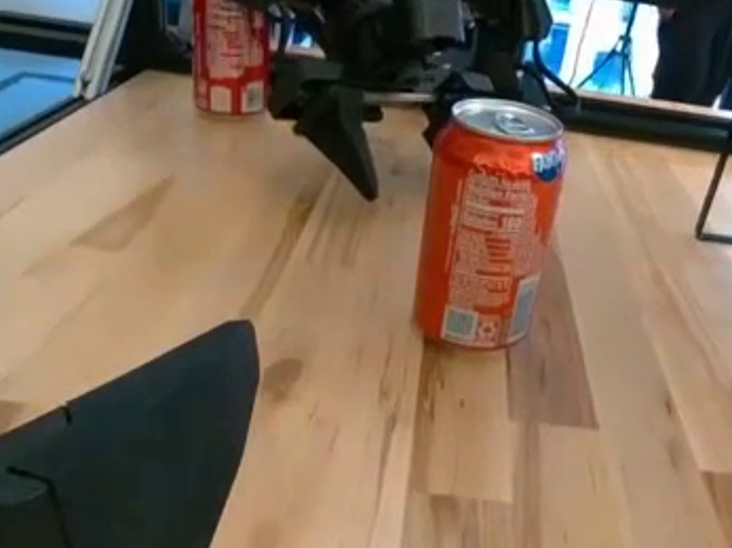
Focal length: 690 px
- Tell me the distance from the viewpoint to the point at column 298, row 342.
a: 17 cm
b: 36 cm
c: 8 cm
- b: 36 cm
- Can you tell if the point at column 72, row 186 is more than 70 cm away from the camera?
a: Yes
b: No
- b: No
- Which is closest to the camera between the point at column 722, row 418 and the point at column 589, row 502?
a: the point at column 722, row 418
b: the point at column 589, row 502
- b: the point at column 589, row 502
- Need depth of the point at column 587, row 380 from the camera.
a: 70 cm
b: 99 cm
c: 35 cm
d: 50 cm
- c: 35 cm
- How far off is the point at column 323, row 81 from whoever took this picture?
a: 22 cm
b: 46 cm
c: 99 cm
- b: 46 cm
- Depth reading at the point at column 336, row 127?
a: 170 cm
b: 48 cm
c: 90 cm
d: 25 cm
- b: 48 cm
